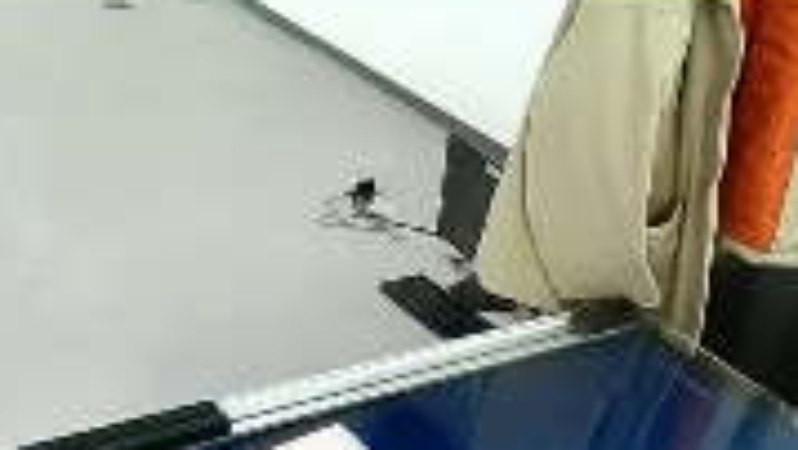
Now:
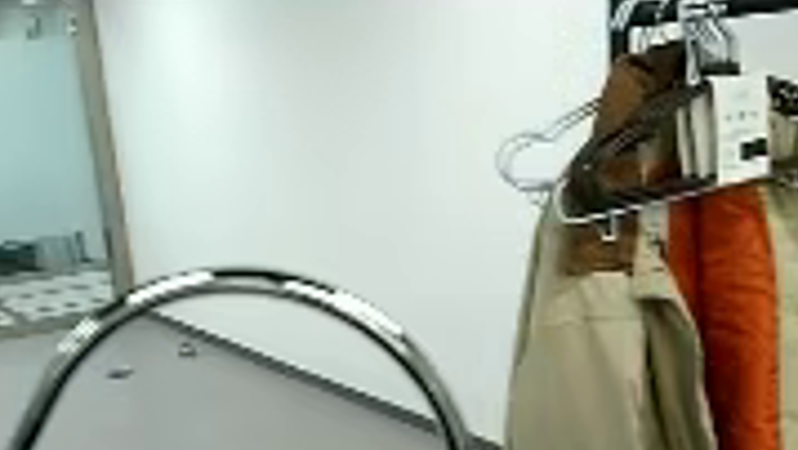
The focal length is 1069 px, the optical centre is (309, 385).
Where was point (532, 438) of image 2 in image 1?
[549, 123]
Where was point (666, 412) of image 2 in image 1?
[687, 120]
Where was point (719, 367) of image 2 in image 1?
[751, 86]
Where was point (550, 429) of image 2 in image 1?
[569, 117]
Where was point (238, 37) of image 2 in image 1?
out of view
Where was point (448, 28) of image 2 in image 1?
out of view
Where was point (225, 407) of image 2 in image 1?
[226, 55]
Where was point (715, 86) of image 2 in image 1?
out of view
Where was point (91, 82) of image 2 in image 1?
out of view
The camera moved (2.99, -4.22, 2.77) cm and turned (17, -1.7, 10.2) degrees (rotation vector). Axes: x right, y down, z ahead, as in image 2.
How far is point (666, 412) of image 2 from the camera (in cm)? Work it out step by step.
In image 1: (687, 120)
Lens distortion: small
Corrected for the turn = (687, 120) rotated by (-17, 1.7, -10.2) degrees = (684, 376)
Disparity in y = 376 - 412 = -36 px
Pixels from centre = 376 - 385 = -9 px
Depth = (focal length · move down - pixels from centre · move ahead) / disparity = (1069 · (-4.22) - (-9) · 2.77) / (-36) = (-4511.18 - (-24.93)) / (-36) = -4486.25 / (-36) = 124.6 cm
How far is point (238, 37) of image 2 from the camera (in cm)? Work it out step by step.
In image 1: out of view, so can't triangulate
Depth by eye ≈ 397.3 cm
